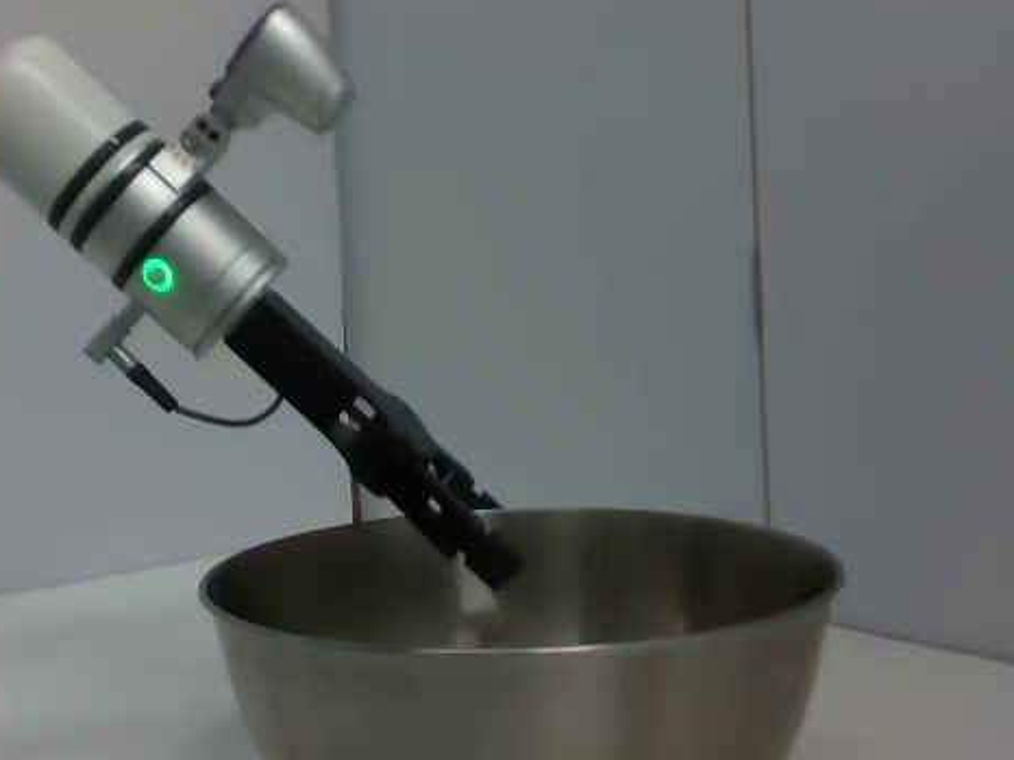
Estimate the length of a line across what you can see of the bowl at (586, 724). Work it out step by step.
Real size ≈ 17.9 cm
Opposite edges: (236, 697), (808, 697)
Size in the image = 808 - 236 = 572 px
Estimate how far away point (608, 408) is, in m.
0.822
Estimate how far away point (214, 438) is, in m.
0.970
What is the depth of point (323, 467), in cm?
102.7
